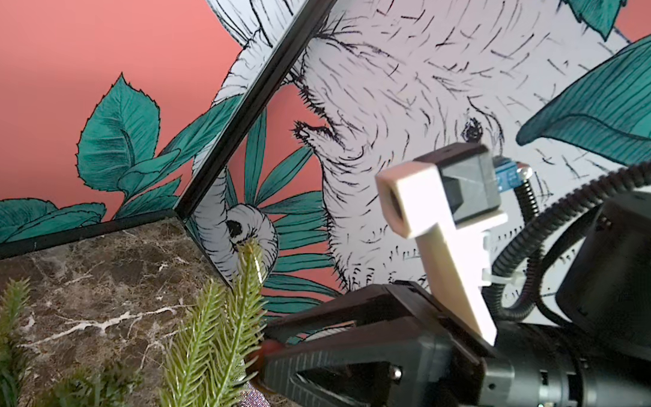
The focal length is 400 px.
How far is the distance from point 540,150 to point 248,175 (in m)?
0.477

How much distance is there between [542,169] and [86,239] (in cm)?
68.8

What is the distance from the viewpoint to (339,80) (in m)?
0.717

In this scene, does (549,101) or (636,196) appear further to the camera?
(549,101)

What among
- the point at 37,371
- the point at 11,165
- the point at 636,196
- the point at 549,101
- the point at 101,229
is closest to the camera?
the point at 636,196

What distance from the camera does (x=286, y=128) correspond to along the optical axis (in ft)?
2.512

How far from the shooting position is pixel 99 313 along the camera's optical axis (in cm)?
54.1

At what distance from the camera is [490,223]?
0.652 ft

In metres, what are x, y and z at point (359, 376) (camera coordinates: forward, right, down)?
(0.202, 0.015, 0.080)

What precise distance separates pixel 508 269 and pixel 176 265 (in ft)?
2.070

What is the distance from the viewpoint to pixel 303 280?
31.18 inches

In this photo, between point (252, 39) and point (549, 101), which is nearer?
point (549, 101)

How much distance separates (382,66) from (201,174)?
39.5 cm

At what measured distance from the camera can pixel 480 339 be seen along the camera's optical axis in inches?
7.56

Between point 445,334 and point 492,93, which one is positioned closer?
point 445,334

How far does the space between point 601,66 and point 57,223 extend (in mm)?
780

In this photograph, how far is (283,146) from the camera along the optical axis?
775 mm

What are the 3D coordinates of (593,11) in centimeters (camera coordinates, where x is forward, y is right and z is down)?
(58.3, 30.7, -21.1)

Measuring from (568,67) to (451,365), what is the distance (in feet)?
1.719

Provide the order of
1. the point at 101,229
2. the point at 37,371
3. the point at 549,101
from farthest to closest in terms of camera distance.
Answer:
the point at 101,229, the point at 549,101, the point at 37,371

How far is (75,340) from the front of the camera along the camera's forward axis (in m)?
0.487

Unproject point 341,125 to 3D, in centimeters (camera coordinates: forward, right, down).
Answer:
(72.6, 1.9, -12.4)

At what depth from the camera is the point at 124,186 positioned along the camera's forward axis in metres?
0.658
